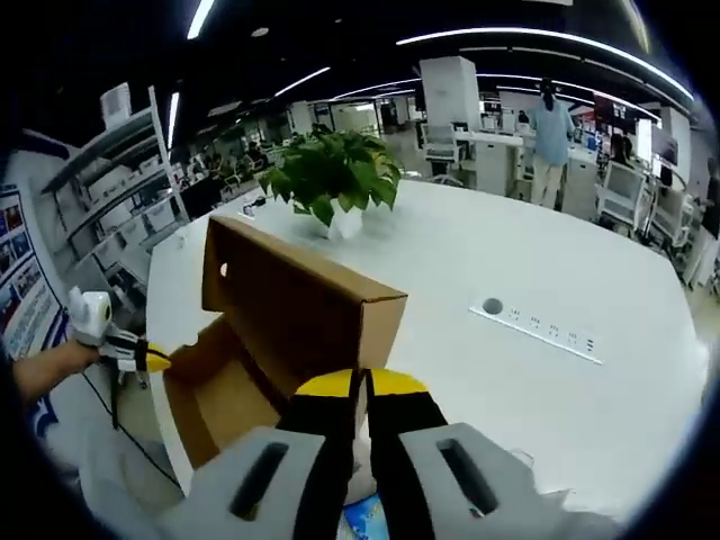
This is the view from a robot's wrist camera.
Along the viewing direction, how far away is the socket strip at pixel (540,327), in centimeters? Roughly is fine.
It's roughly 31cm from the lens.
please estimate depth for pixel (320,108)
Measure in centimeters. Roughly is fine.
526cm from the camera.
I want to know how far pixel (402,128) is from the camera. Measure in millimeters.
Its depth is about 5116mm.
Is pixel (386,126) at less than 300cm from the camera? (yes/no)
no
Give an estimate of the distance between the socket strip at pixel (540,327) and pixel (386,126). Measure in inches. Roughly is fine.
Around 244in, point to point.
